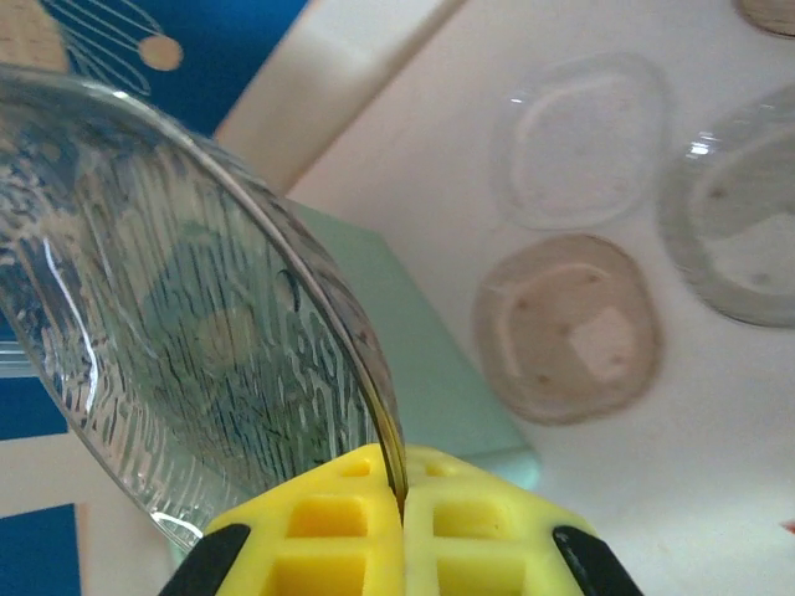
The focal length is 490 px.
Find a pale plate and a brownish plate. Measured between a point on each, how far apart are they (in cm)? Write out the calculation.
Pale plate: pixel (584, 143), depth: about 39.8 cm
Brownish plate: pixel (572, 329), depth: about 39.1 cm
Offset across the image: about 15.3 cm
Depth offset = 39.8 - 39.1 = 0.7 cm
Distance = sqrt(offset across the image^2 + depth offset^2) = sqrt(15.3^2 + 0.7^2) = 15.3 cm
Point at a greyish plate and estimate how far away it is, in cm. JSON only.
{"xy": [745, 236], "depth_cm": 32.1}
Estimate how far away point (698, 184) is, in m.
0.342
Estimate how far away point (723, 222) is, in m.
0.330
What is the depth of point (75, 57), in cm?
42.1
